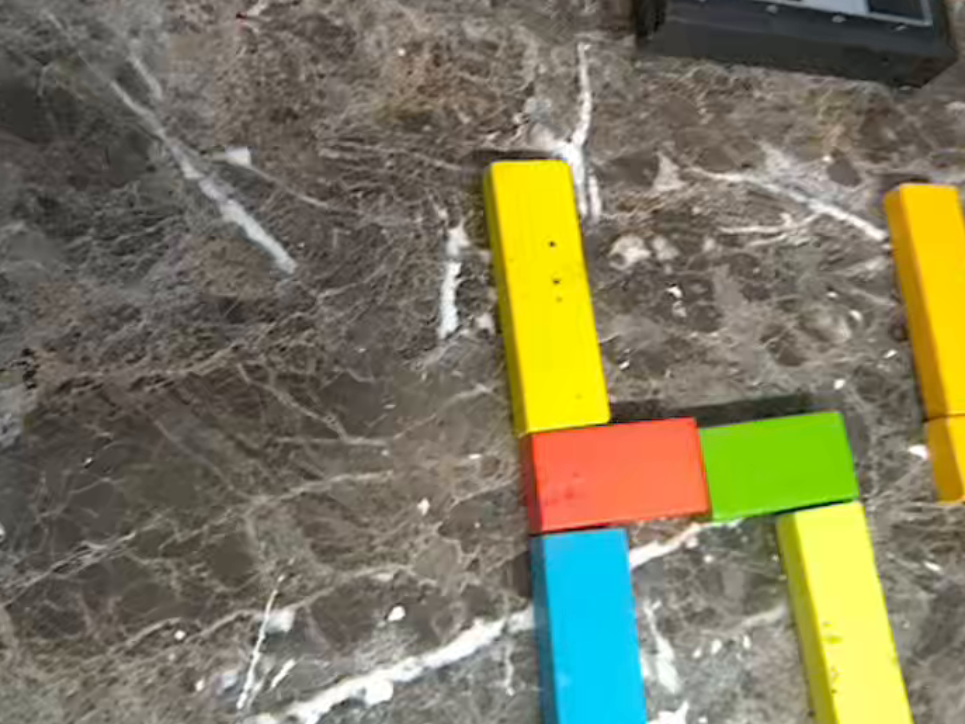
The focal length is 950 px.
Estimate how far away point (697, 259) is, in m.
0.365
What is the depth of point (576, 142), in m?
0.365
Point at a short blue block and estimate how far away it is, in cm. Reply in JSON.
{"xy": [587, 617], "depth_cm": 29.2}
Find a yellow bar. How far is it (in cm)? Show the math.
Location: (559, 390)
Edge pixels: (522, 160), (564, 428)
Span in the image = √((564 − 522)² + (428 − 160)²) = 271 px
Real span ≈ 8.9 cm
Depth = focal length × real span / span in the image = 950 × 8.9 / 271 = 31.2 cm
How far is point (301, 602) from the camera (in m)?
0.282
